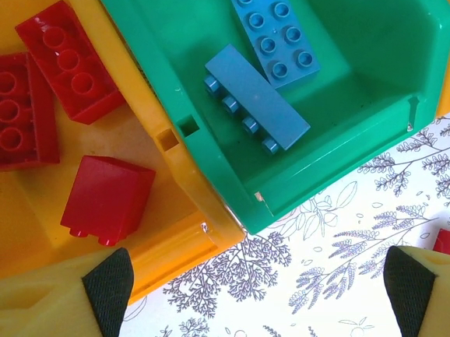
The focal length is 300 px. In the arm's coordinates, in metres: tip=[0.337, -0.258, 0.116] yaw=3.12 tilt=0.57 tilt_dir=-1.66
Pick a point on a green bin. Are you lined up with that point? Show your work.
Green bin: pixel (366, 64)
Going straight down, the gripper lands at: (252, 232)
Gap right in the image ≈ 0.068 m
Gap up in the image ≈ 0.091 m
Image right, in the arm's axes = (cos(yaw), sin(yaw)) = (cos(3.12), sin(3.12)) = (-1.000, 0.022)
Image up, in the arm's axes = (-sin(yaw), cos(yaw)) = (-0.022, -1.000)
Move = gap right · image right + gap up · image up = 0.068 · (-1.000, 0.022) + 0.091 · (-0.022, -1.000) = (-0.070, -0.090) m
New position = tip + move = (0.337, -0.258) + (-0.070, -0.090) = (0.267, -0.348) m
Length of the move = √((-0.070)² + (-0.090)²) = 0.114 m
Lined up (within 0.02 m)? 0.114 ≥ 0.02, so no
